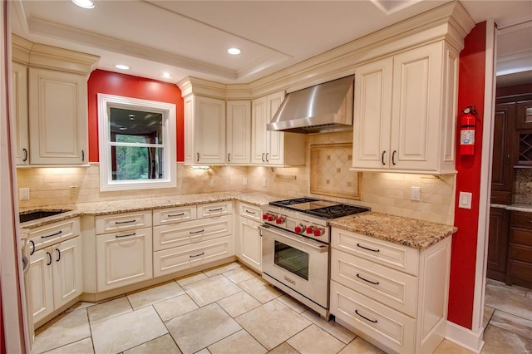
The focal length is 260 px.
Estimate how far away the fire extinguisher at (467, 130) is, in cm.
208.8
